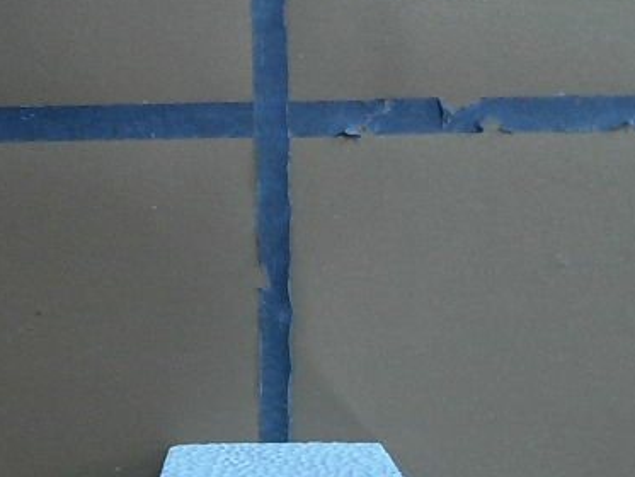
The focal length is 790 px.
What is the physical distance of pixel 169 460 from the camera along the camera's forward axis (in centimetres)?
20.1

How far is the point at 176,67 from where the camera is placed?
219 mm

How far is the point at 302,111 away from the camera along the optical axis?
22.2 centimetres

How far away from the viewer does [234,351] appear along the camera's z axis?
0.221 metres

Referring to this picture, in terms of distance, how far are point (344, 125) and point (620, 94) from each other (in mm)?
77

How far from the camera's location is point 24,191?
21.5cm

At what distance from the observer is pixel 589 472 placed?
23.1 centimetres

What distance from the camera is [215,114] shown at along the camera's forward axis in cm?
22.0

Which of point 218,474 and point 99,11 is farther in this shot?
point 99,11

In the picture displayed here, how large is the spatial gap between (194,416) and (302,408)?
30 mm

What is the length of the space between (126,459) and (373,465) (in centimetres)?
7.0

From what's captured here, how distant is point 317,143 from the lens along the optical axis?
22.3cm

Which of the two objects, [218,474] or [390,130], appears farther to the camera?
[390,130]

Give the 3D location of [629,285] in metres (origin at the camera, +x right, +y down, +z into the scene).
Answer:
(0.087, 0.013, 0.231)

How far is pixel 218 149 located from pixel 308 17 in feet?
0.144

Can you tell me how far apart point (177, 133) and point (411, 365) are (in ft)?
0.302

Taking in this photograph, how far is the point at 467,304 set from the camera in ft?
0.745

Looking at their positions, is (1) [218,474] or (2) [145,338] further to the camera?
(2) [145,338]

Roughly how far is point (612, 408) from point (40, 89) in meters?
0.184

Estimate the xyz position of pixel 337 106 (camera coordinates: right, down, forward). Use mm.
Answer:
(5, -37, 223)

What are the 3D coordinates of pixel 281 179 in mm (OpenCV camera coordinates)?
(-10, -16, 222)
